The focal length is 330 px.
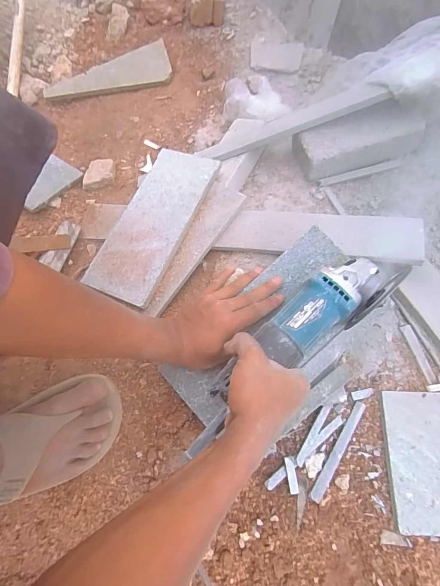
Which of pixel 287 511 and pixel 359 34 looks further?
pixel 359 34

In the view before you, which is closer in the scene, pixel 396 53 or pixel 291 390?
pixel 291 390

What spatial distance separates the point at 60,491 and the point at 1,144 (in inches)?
16.81

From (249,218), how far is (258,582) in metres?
0.52

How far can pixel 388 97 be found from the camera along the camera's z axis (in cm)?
55.5

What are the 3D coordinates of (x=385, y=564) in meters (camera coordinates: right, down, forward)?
(0.211, 0.347, 0.424)

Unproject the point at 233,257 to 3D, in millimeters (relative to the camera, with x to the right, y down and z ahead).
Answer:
(24, -61, 576)

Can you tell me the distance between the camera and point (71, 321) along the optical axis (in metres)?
0.29

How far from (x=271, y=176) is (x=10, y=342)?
21.10 inches

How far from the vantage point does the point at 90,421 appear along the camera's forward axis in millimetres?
440

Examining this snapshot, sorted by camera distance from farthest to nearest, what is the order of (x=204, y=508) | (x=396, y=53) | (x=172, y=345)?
(x=396, y=53), (x=172, y=345), (x=204, y=508)

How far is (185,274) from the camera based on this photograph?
55.3 centimetres

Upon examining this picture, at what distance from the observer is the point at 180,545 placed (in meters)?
0.24

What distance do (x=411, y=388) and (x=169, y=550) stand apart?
42.3 centimetres

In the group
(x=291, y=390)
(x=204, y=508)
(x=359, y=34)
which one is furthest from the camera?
(x=359, y=34)

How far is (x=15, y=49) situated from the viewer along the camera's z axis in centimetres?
80.1

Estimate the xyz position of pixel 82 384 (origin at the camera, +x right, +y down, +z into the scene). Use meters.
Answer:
(-0.189, 0.125, 0.457)

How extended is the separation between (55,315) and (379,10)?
155.9 centimetres

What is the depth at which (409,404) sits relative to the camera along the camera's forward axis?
48.5cm

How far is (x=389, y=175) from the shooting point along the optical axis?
24.17 inches

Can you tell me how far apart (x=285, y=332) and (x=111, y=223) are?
42.4 cm

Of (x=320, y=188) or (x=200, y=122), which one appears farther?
(x=200, y=122)

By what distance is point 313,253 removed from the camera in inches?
18.27
